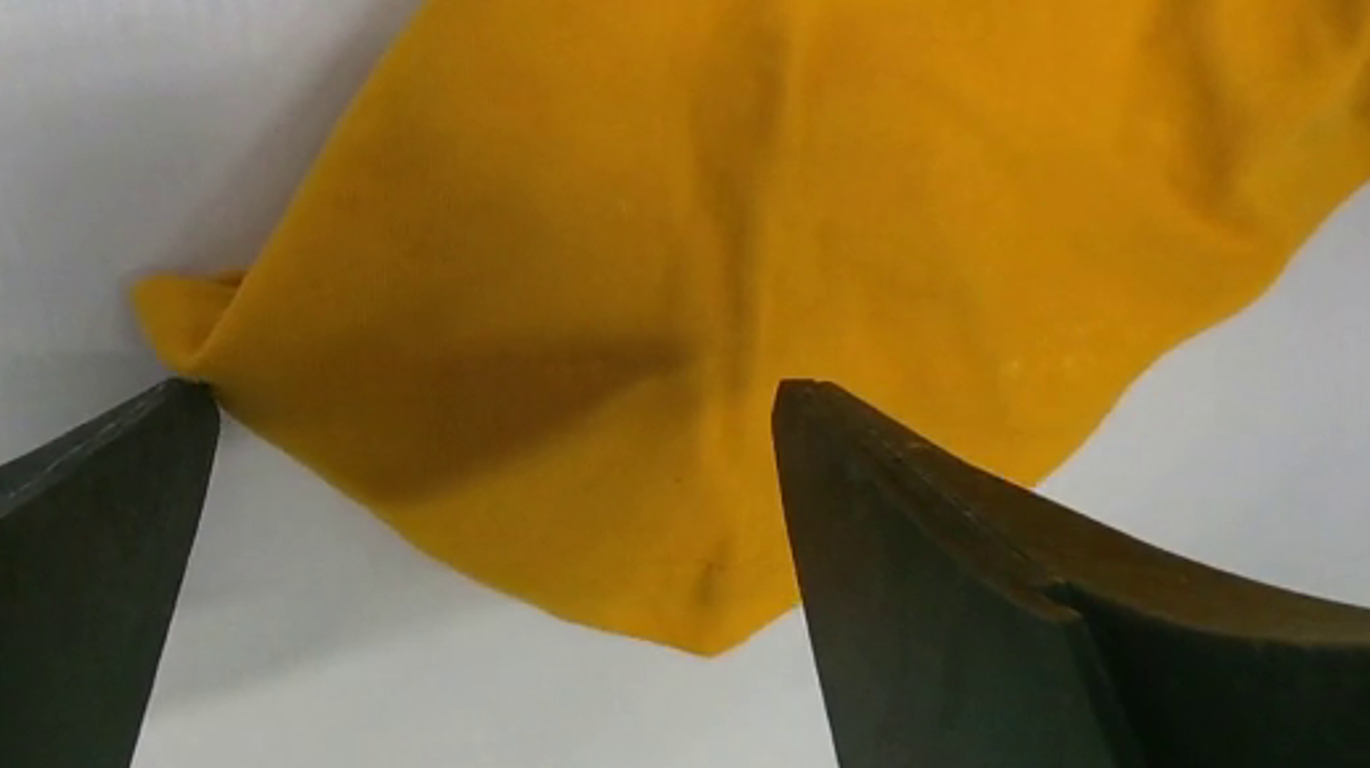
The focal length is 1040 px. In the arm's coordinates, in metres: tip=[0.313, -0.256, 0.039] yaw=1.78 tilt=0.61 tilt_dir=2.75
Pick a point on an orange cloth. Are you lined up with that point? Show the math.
Orange cloth: pixel (899, 41)
Where the gripper would land if lowered straight down: (467, 362)
Error right in the image ≈ 0.074 m
Error up in the image ≈ 0.046 m
Image right, in the arm's axes = (cos(yaw), sin(yaw)) = (cos(1.78), sin(1.78)) = (-0.208, 0.978)
Image up, in the arm's axes = (-sin(yaw), cos(yaw)) = (-0.978, -0.208)
Move = error right × image right + error up × image up = 0.074 × (-0.208, 0.978) + 0.046 × (-0.978, -0.208) = (-0.060, 0.063) m
Goal = tip + move = (0.313, -0.256) + (-0.060, 0.063) = (0.253, -0.193) m
Distance to move = √((-0.060)² + 0.063²) = 0.087 m
Lined up (within 0.02 m)? 0.087 ≥ 0.02, so no
